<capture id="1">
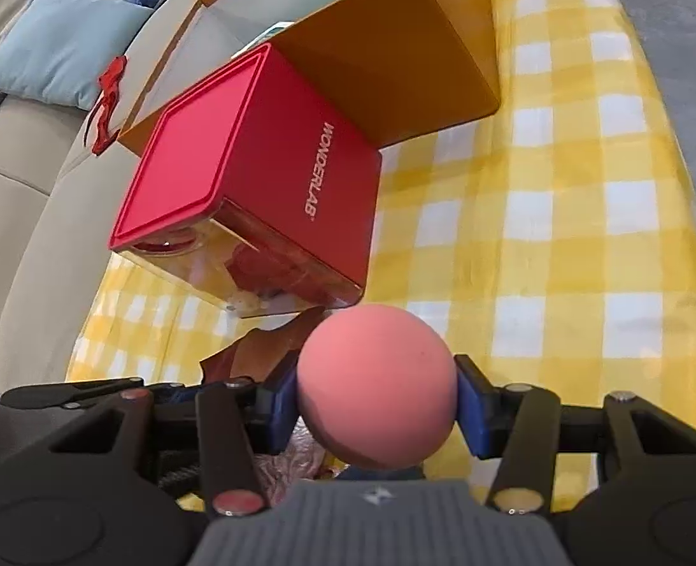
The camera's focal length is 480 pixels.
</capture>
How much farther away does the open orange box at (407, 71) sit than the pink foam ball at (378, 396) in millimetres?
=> 135
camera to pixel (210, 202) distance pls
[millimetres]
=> 206
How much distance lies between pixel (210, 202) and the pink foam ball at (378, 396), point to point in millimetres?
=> 127
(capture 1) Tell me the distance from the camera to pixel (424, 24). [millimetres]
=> 225
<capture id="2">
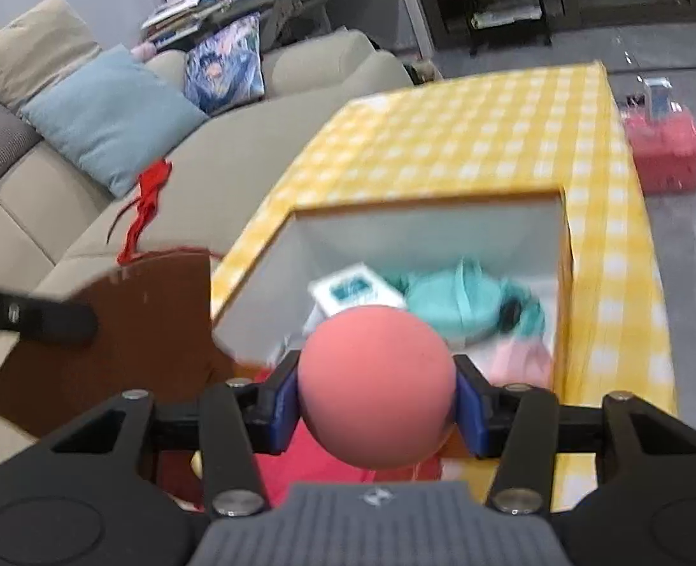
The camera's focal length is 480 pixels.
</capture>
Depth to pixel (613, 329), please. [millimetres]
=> 386
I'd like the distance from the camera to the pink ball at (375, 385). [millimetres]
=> 125
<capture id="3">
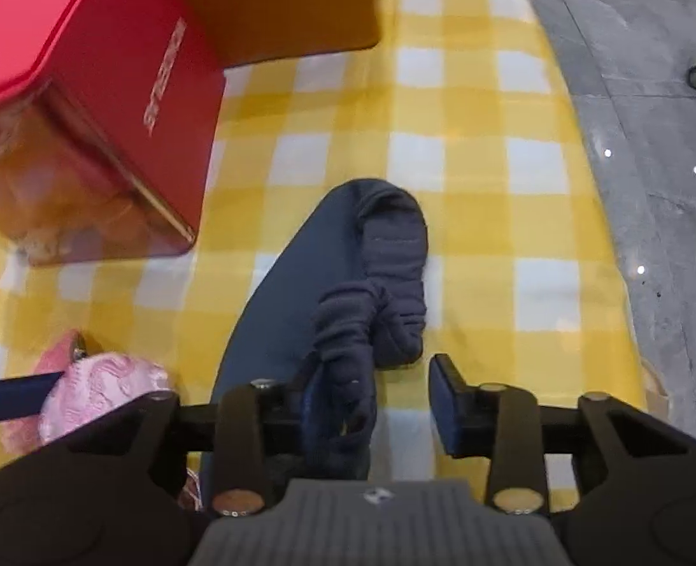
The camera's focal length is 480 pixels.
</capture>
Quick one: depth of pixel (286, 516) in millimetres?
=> 59
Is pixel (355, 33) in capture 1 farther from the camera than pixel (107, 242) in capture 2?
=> no
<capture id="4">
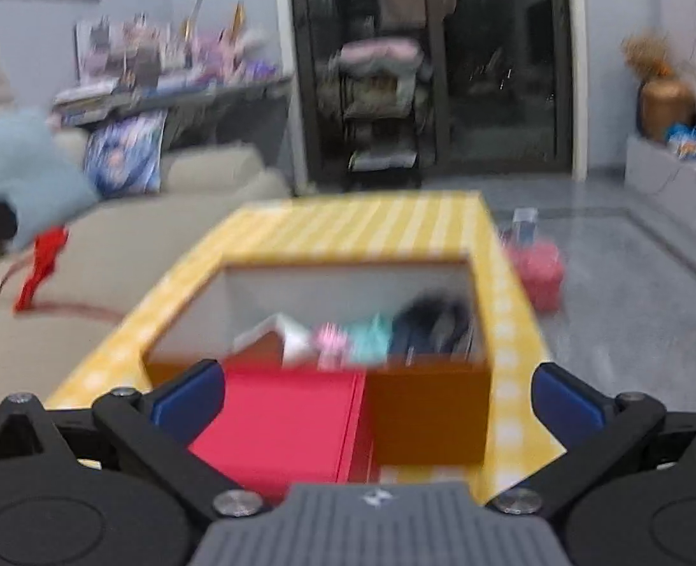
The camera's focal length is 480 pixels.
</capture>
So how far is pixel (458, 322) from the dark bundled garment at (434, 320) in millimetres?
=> 29
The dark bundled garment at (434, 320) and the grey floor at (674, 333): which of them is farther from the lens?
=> grey floor
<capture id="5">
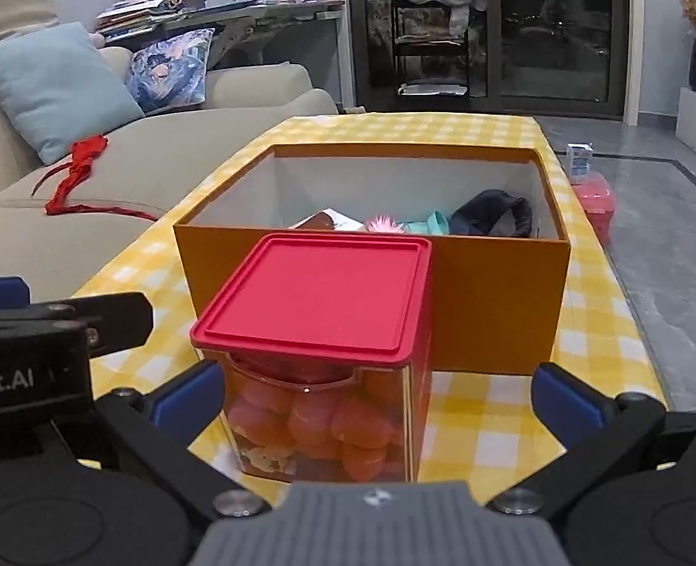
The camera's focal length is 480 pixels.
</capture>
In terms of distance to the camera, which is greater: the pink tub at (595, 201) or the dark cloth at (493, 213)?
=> pink tub
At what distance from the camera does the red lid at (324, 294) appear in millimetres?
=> 264
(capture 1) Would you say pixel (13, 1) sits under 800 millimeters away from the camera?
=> no
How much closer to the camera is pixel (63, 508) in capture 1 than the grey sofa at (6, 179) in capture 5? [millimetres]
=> 915
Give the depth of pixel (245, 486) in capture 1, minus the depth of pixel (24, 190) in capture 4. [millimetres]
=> -1006
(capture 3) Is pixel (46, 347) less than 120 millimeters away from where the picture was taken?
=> no
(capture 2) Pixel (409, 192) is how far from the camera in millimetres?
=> 681
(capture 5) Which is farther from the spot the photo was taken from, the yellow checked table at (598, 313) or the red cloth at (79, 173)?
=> red cloth
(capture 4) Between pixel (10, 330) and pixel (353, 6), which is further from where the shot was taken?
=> pixel (353, 6)
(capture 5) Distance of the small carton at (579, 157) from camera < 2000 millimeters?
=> yes
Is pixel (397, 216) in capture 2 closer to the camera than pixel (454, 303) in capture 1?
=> no
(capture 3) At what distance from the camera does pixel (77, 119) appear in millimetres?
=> 131
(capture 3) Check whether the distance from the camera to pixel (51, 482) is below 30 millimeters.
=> no
